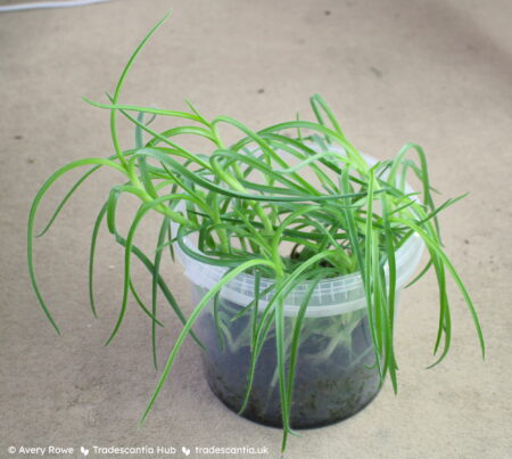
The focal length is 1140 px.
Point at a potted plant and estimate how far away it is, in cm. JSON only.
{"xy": [273, 254], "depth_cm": 59.6}
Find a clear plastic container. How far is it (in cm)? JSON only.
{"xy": [320, 345], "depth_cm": 63.4}
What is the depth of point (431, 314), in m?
0.75
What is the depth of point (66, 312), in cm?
75.1
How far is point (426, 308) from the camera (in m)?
0.75
